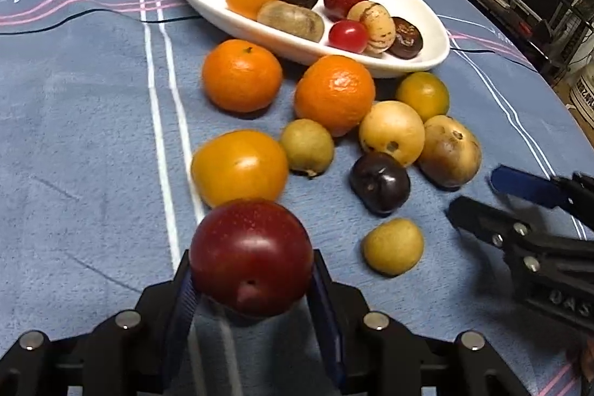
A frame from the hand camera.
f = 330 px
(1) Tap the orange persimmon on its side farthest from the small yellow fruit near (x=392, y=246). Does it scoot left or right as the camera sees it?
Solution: right
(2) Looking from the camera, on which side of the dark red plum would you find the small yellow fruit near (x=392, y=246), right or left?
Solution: right
